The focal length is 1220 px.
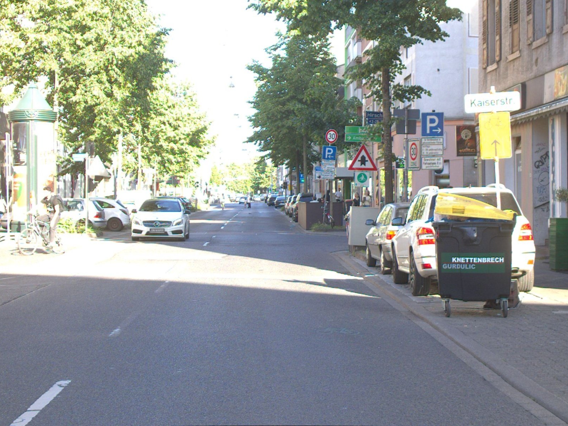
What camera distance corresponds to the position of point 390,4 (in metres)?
28.5

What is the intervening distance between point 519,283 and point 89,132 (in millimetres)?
40282

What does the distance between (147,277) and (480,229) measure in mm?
9145

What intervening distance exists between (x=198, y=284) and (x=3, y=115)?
3402cm

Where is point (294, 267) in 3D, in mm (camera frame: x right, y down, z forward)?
(232, 1198, 26971)

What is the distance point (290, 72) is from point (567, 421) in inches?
2825

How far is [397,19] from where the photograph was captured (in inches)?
1090

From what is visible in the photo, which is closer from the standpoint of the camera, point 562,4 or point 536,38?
point 562,4

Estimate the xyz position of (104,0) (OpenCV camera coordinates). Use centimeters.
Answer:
(-696, -821, 4713)

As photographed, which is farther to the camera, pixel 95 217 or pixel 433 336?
pixel 95 217

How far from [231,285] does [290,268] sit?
5229 mm

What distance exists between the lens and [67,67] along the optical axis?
1757 inches

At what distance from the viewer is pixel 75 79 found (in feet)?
148

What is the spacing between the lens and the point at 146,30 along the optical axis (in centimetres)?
4543

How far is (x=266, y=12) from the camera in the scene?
29.3 metres

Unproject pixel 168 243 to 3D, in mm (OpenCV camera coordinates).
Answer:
(-3550, 935, 37276)

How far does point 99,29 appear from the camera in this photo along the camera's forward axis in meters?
45.2

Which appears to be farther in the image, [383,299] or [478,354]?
[383,299]

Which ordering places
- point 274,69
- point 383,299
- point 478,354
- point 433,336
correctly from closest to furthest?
1. point 478,354
2. point 433,336
3. point 383,299
4. point 274,69

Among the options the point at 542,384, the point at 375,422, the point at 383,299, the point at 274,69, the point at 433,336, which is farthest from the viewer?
the point at 274,69

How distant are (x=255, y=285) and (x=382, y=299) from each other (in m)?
2.91

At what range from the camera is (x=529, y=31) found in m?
30.9

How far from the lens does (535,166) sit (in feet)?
99.2
